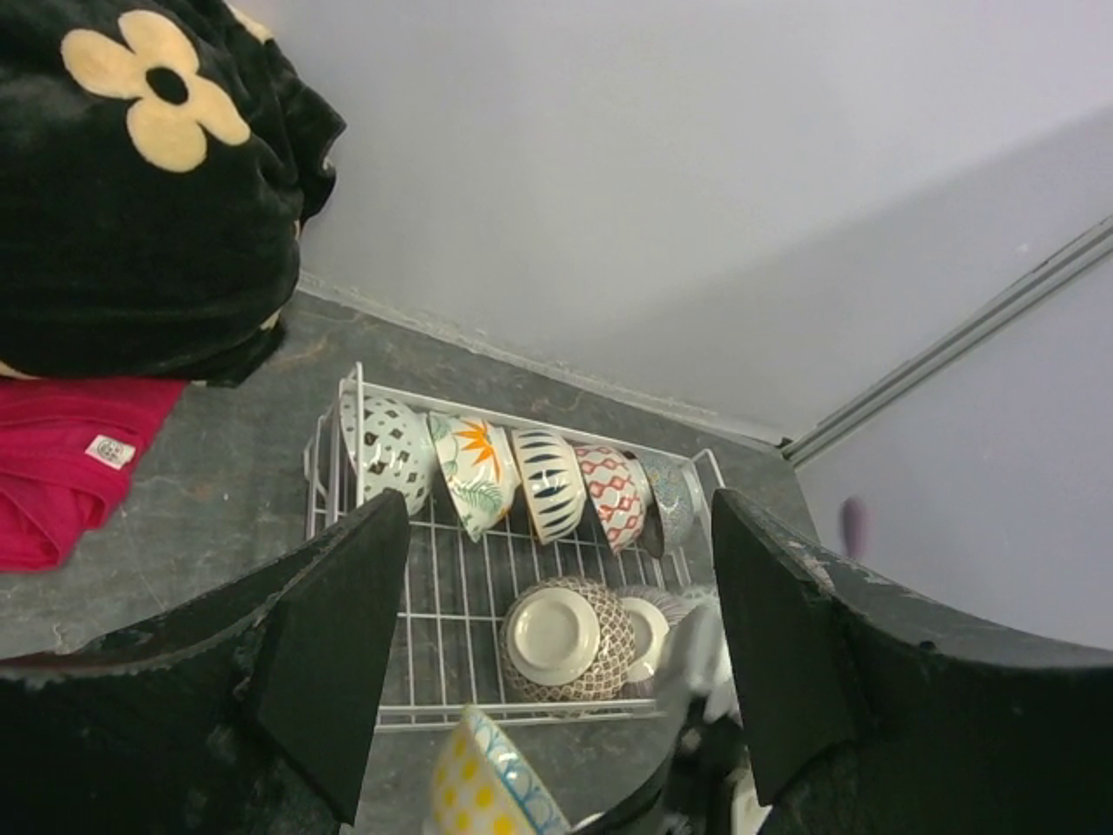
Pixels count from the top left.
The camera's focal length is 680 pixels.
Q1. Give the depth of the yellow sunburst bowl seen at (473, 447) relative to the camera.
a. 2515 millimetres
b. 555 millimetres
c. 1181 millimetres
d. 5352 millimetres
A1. b

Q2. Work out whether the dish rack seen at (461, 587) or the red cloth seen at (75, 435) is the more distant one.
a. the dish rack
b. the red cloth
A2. a

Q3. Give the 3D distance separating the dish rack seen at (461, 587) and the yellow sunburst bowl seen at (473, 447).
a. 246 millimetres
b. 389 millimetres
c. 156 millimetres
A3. c

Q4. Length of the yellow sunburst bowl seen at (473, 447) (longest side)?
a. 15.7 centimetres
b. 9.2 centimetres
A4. b

